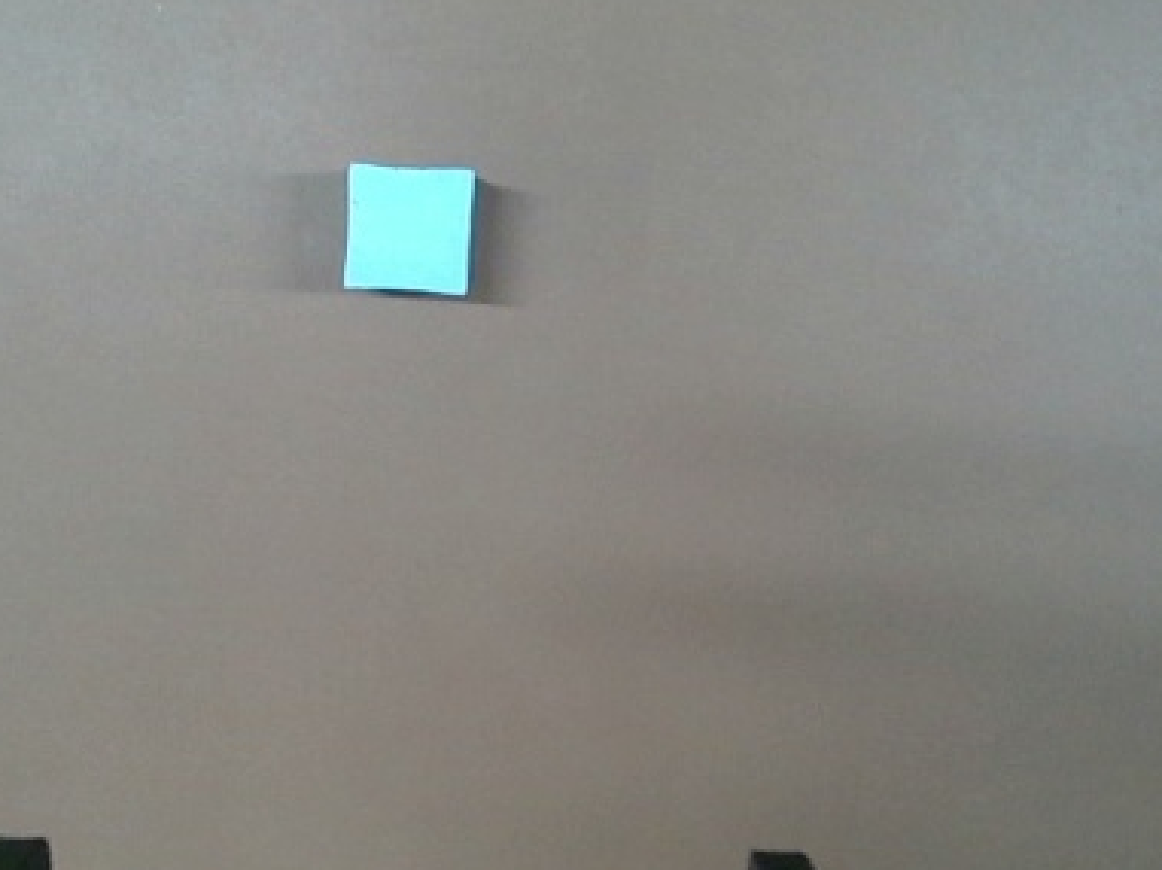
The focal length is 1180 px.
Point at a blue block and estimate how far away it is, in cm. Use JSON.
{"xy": [409, 214], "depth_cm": 56.4}
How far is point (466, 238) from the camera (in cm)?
56.9
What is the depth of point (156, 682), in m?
0.660
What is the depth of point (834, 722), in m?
0.665
